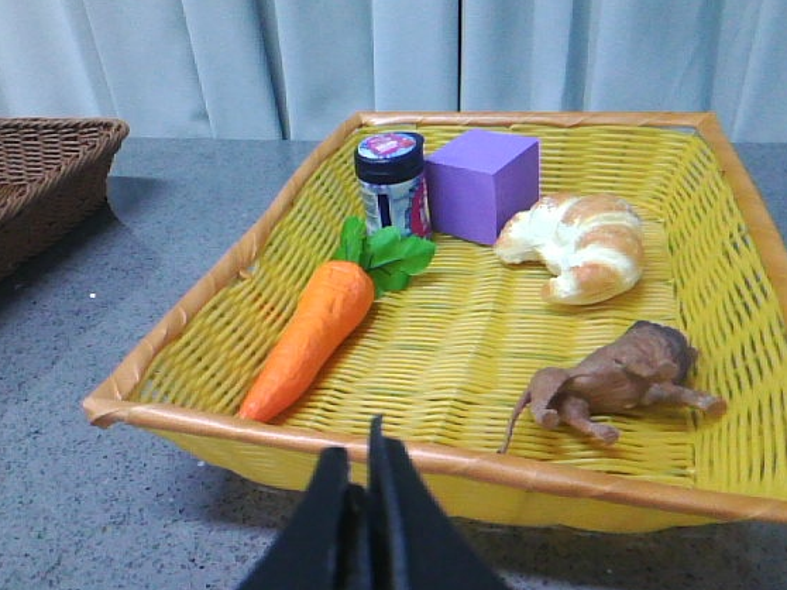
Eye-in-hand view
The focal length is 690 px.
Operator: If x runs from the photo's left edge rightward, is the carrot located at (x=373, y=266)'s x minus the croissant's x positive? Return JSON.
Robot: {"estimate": "no"}
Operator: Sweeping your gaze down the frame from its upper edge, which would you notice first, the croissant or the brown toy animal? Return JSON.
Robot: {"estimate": "the croissant"}
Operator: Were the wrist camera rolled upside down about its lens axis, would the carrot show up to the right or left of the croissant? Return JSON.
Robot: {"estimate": "right"}
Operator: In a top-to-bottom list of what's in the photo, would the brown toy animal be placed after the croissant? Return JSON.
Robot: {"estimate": "yes"}
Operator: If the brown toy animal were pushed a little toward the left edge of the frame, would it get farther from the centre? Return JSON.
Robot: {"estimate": "no"}
